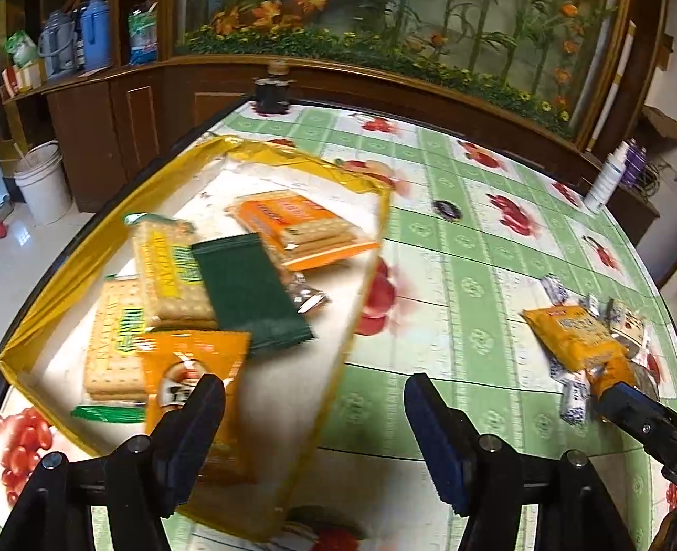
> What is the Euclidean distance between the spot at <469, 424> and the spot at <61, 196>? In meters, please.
1.927
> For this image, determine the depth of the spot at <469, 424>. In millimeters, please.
81
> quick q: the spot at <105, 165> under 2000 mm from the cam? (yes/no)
yes
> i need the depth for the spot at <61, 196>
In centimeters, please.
120.5
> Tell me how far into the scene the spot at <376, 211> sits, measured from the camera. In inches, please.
12.1
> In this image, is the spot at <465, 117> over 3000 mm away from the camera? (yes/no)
no
